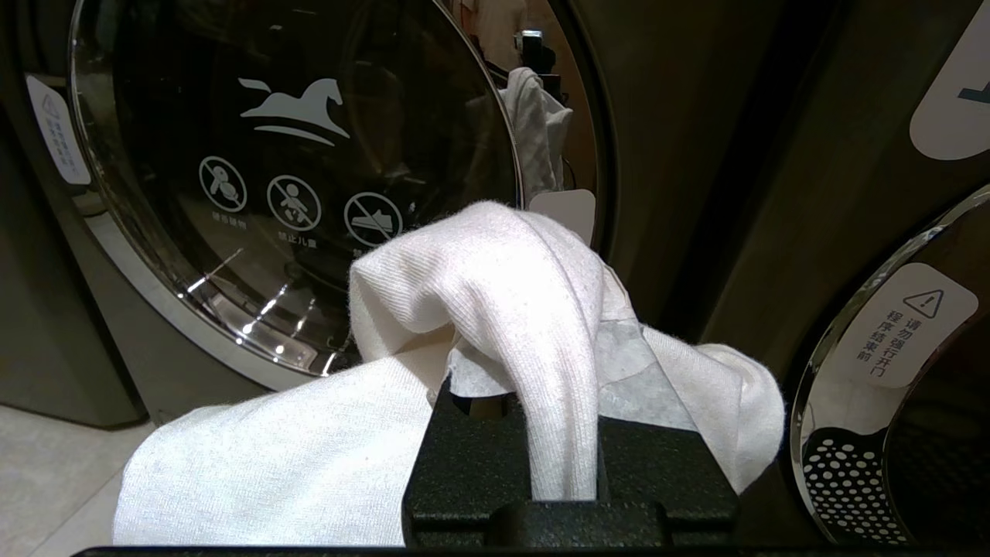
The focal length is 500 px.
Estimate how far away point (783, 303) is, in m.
0.371
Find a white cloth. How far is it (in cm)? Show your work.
Position in the image: (537, 114)
Opposite edges: (527, 68), (557, 190)
Size in the image = √((557 − 527)² + (190 − 68)²) = 126 px
True size ≈ 8.8 cm
Distance = focal length × true size / size in the image = 500 × 8.8 / 126 = 34.9 cm
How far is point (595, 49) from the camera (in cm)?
31.8
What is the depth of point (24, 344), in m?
0.727
